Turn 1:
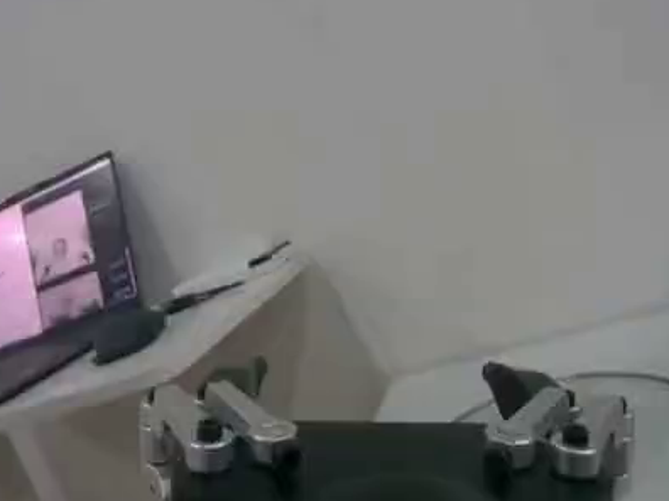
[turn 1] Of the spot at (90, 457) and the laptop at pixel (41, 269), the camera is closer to the laptop at pixel (41, 269).
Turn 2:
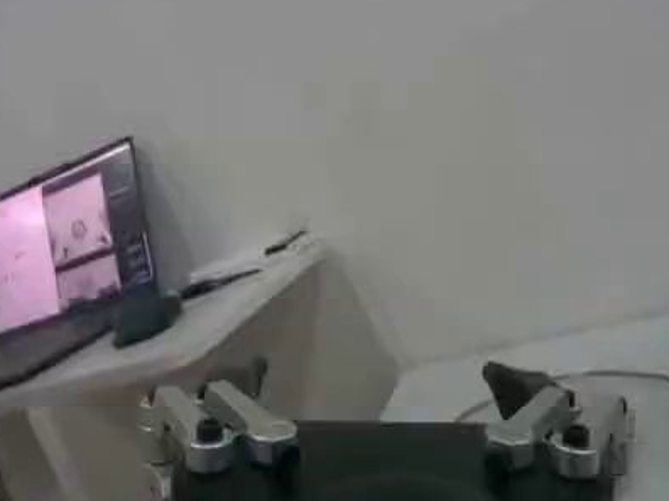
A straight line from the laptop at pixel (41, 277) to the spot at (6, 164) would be 22.6 centimeters long.
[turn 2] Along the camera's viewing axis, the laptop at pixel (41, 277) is 95.3 centimeters out.
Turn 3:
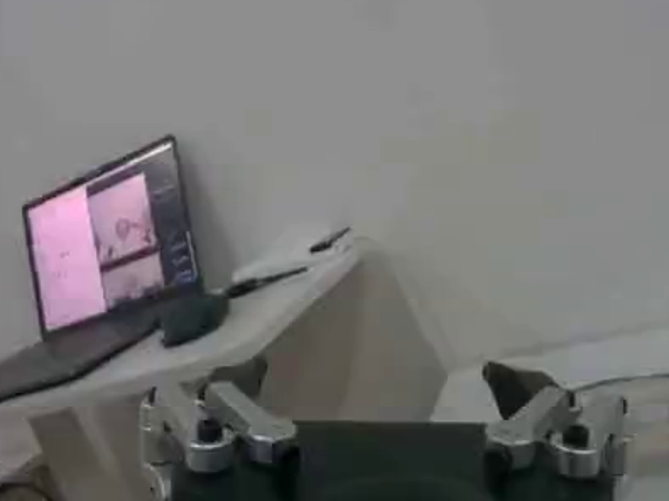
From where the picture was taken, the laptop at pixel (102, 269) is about 94.5 centimeters away.
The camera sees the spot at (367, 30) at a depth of 71.8 centimeters.
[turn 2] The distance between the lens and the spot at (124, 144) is 87.9 centimeters.
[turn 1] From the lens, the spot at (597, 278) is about 68.9 centimeters away.
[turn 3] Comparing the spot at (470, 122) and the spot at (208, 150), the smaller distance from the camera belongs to the spot at (470, 122).
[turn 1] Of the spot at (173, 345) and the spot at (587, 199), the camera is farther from the spot at (587, 199).
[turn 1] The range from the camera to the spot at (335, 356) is 84.3 centimeters.
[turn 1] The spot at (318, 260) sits 81.0 centimeters from the camera.
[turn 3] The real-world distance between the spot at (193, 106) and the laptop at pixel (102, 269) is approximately 31.7 centimeters.
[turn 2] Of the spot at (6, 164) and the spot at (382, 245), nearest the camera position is the spot at (382, 245).
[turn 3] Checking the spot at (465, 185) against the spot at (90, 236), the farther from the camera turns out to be the spot at (90, 236).
